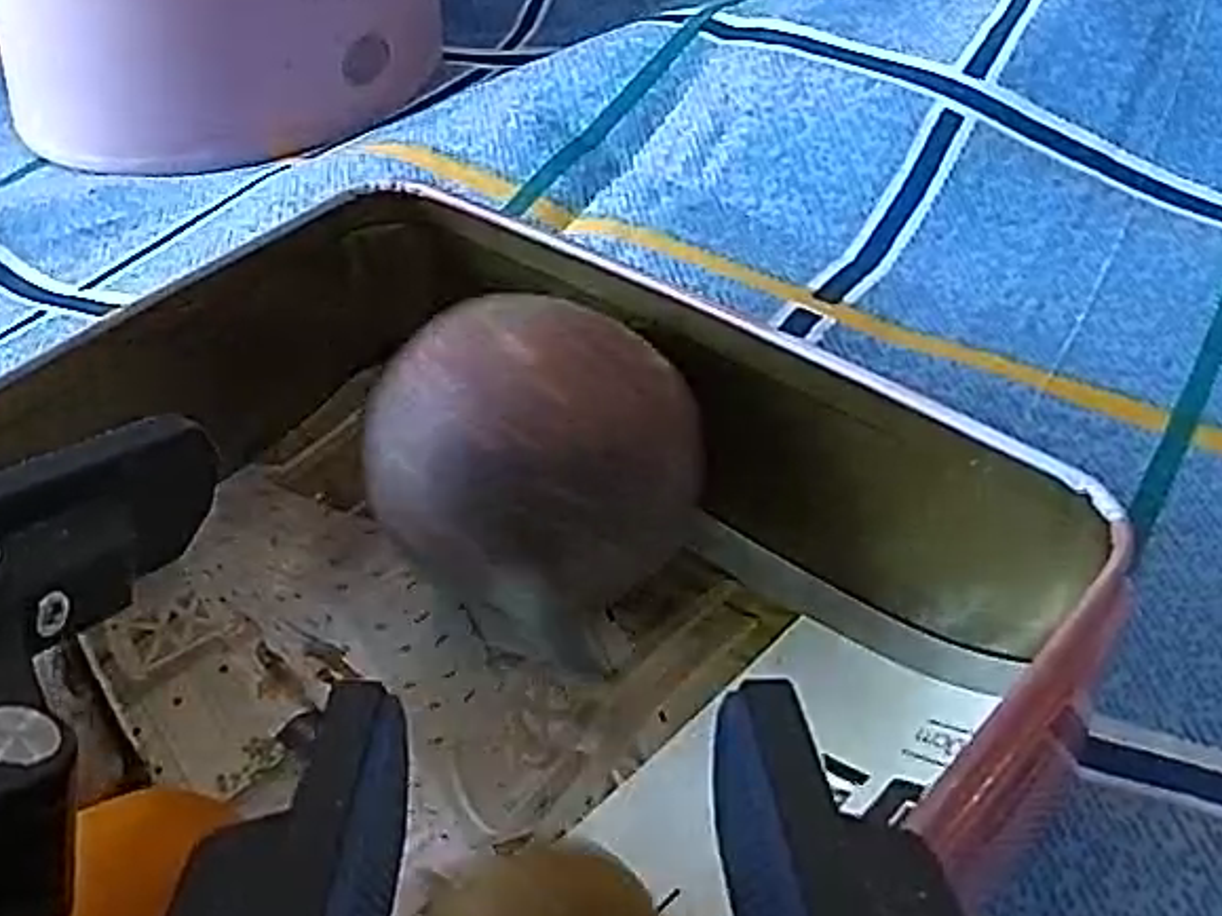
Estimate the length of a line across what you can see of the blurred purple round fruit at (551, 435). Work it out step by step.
Real size ≈ 4.4 cm
Endpoints: (439, 592), (628, 330)
Size in the image = √((628 - 439)² + (592 - 330)²) = 323 px
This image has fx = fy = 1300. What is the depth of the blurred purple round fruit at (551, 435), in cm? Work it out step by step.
Depth = focal length × real size / size in the image = 1300 × 4.4 / 323 = 17.7 cm
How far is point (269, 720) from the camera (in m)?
0.190
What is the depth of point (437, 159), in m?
0.314
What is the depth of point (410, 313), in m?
0.246
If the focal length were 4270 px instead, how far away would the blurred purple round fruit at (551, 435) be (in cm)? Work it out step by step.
Depth = focal length × real size / size in the image = 4270 × 4.4 / 323 = 58.2 cm
